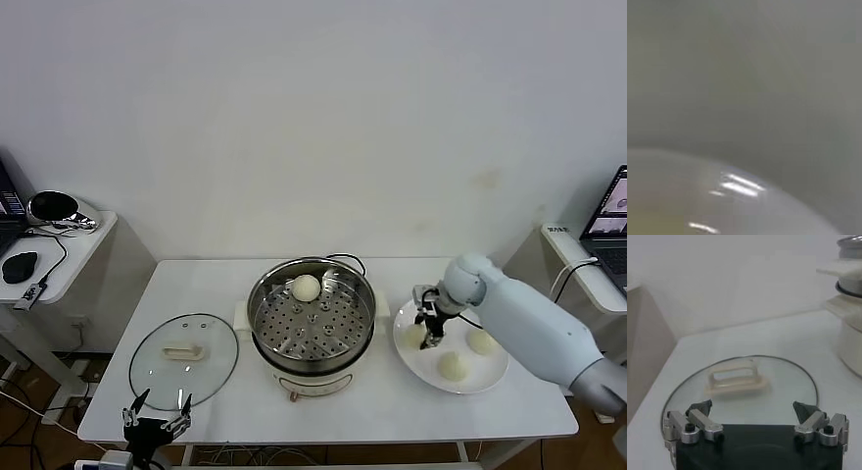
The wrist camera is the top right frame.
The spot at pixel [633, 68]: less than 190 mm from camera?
no
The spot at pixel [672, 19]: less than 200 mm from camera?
no
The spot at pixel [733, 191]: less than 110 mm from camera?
no
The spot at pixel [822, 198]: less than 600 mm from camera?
yes
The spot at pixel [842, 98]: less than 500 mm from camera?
yes
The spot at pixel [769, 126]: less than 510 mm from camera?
yes
